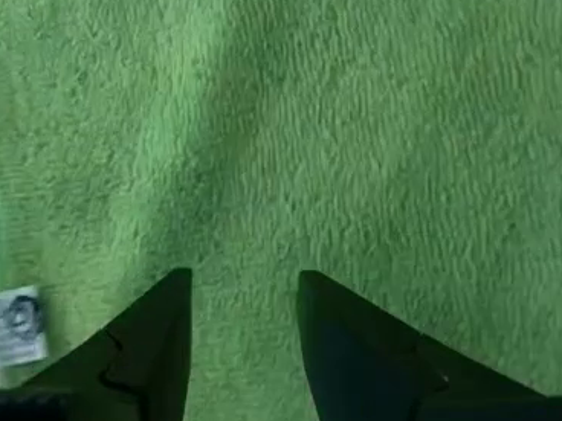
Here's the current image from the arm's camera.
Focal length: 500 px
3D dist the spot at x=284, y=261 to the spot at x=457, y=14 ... 7.1 centimetres
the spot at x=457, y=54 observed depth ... 12.0 centimetres
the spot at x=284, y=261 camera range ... 12.8 centimetres
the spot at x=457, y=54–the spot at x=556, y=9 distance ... 2.1 centimetres
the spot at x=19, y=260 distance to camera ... 14.0 centimetres
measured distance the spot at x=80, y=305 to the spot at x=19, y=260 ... 2.5 centimetres
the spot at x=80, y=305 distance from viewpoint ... 13.7 centimetres
